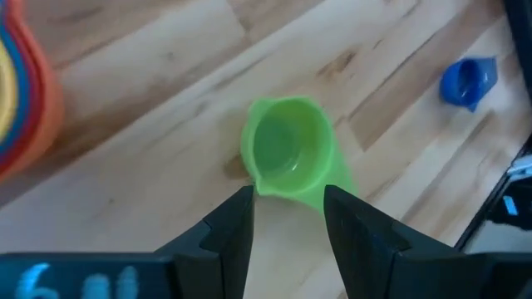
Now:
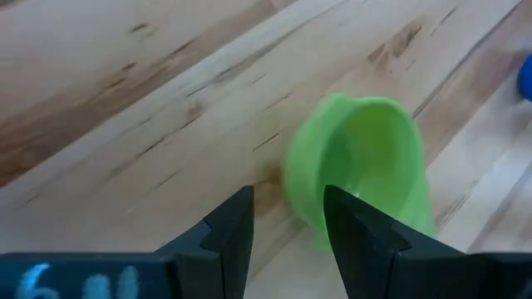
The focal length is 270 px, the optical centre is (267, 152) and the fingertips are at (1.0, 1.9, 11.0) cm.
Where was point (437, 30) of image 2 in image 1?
[370, 53]
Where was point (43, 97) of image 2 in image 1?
[117, 97]
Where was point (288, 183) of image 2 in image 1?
[244, 159]
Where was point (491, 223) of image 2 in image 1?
[425, 196]
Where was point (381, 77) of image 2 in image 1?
[328, 86]
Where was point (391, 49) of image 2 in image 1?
[334, 67]
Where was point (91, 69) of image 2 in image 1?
[142, 81]
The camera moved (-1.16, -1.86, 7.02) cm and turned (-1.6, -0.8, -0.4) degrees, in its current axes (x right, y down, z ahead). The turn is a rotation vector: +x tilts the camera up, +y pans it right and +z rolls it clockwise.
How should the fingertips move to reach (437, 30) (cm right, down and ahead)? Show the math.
Same point in image 1: (370, 53)
Lens distortion: small
With the camera's turn undone = (370, 53) rotated by (1.6, 0.8, 0.4) degrees = (376, 45)
Parallax in x = 376 - 437 = -61 px
Pixels from centre = 376 - 267 = 109 px
Depth = (focal length · move right - pixels from centre · move ahead) / parallax = (270 · (-1.16) - 109 · 7.02) / (-61) = (-313.2 - 765.18) / (-61) = -1078.38 / (-61) = 17.7 cm
Right of the camera ≈ 11.3 cm
Down from the camera ≈ -8.1 cm
From the fingertips = (right, down, depth) - fingertips = (11.3, -8.1, 17.7) - (1.0, 1.9, 11.0) = (10.3, -10.0, 6.7) cm
Is that point where the fingertips would close? no
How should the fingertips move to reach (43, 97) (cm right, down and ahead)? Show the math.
Same point in image 1: (117, 97)
Lens distortion: small
With the camera's turn undone = (117, 97) rotated by (1.6, 0.8, 0.4) degrees = (121, 89)
Parallax in x = 121 - 43 = 78 px
Pixels from centre = 121 - 267 = -146 px
Depth = (focal length · move right - pixels from centre · move ahead) / parallax = (270 · (-1.16) - (-146) · 7.02) / 78 = (-313.2 - (-1024.92)) / 78 = 711.72 / 78 = 9.1 cm
Right of the camera = (x - centre x) · depth / focal length = (43 - 267) · 9.1 / 270 = -7.5 cm
Down from the camera = (y - centre y) · depth / focal length = (97 - 152) · 9.1 / 270 = -1.9 cm
From the fingertips = (right, down, depth) - fingertips = (-7.5, -1.9, 9.1) - (1.0, 1.9, 11.0) = (-8.5, -3.8, -1.9) cm
Is that point where the fingertips would close? no
